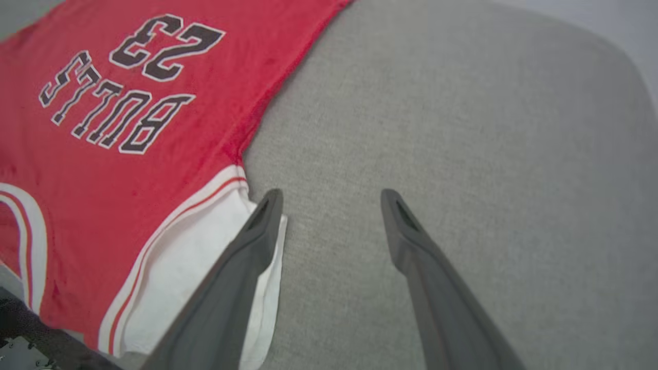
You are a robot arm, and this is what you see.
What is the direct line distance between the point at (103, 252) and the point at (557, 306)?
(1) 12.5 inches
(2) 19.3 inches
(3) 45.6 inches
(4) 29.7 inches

1

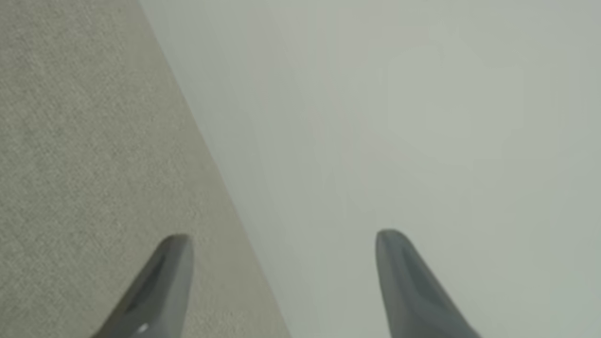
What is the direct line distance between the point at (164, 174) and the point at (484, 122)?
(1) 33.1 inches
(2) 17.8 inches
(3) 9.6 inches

2

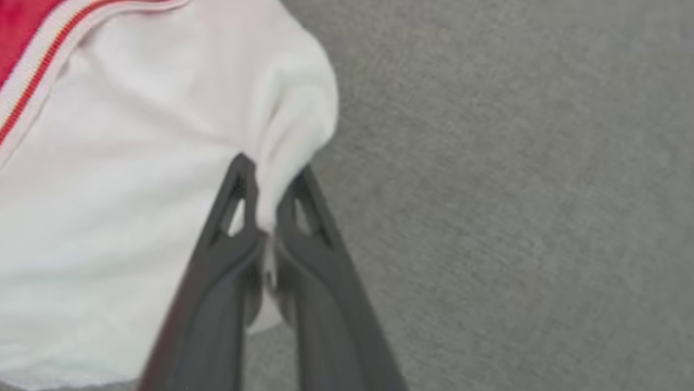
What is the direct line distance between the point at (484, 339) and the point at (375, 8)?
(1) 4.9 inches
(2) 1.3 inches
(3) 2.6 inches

1

